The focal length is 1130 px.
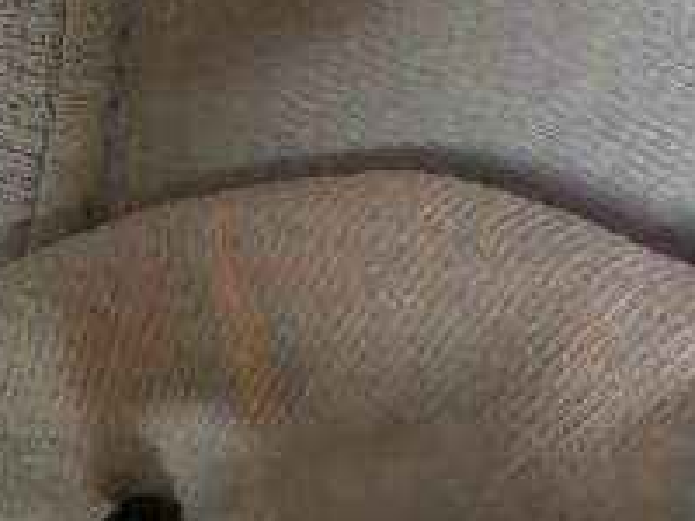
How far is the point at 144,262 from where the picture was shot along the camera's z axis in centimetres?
9.0

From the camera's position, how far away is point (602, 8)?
79 mm

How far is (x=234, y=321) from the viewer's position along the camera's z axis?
8.8 cm

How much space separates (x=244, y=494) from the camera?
0.092m

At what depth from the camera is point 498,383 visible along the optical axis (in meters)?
0.082

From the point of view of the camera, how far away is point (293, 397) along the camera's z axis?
88mm

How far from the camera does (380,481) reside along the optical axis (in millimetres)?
87
